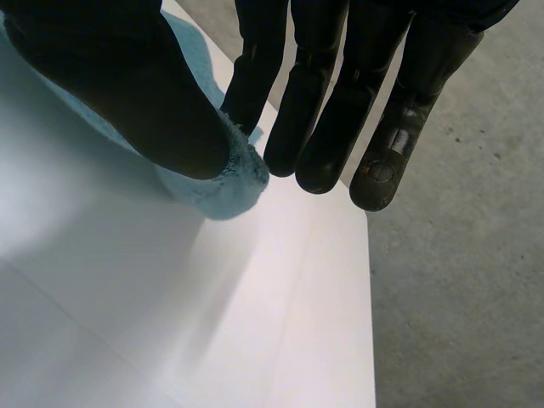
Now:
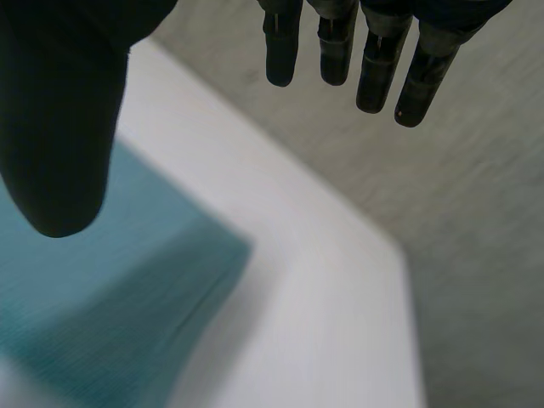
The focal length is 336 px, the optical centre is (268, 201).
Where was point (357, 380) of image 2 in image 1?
[318, 316]
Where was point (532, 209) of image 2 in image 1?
[489, 181]
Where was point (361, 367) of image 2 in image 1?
[322, 305]
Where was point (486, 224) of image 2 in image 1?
[446, 192]
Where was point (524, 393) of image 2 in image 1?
[450, 344]
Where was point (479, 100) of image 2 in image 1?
[462, 68]
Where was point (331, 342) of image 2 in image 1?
[298, 280]
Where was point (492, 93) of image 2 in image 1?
[474, 63]
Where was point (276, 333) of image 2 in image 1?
[247, 265]
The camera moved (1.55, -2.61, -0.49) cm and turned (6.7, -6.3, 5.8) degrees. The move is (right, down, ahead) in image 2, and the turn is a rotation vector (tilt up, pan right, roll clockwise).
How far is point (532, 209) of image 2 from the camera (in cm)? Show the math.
Same point in image 1: (489, 181)
Lens distortion: small
Corrected for the turn = (489, 181) rotated by (-6.7, 6.3, -5.8) degrees = (544, 194)
Parallax in y = 194 − 209 = -15 px
Pixels from centre = 194 − 201 = -7 px
Depth = (focal length × move down − pixels from centre × move ahead) ÷ parallax = (336 × (-2.61) − (-7) × (-0.49)) ÷ (-15) = (-876.96 − 3.43) ÷ (-15) = -880.39 ÷ (-15) = 58.7 cm
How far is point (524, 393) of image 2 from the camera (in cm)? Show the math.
Same point in image 1: (450, 344)
Lens distortion: small
Corrected for the turn = (450, 344) rotated by (-6.7, 6.3, -5.8) degrees = (532, 382)
Parallax in y = 382 − 393 = -11 px
Pixels from centre = 382 − 201 = 181 px
Depth = (focal length × move down − pixels from centre × move ahead) ÷ parallax = (336 × (-2.61) − 181 × (-0.49)) ÷ (-11) = (-876.96 − (-88.69)) ÷ (-11) = -788.27 ÷ (-11) = 71.7 cm
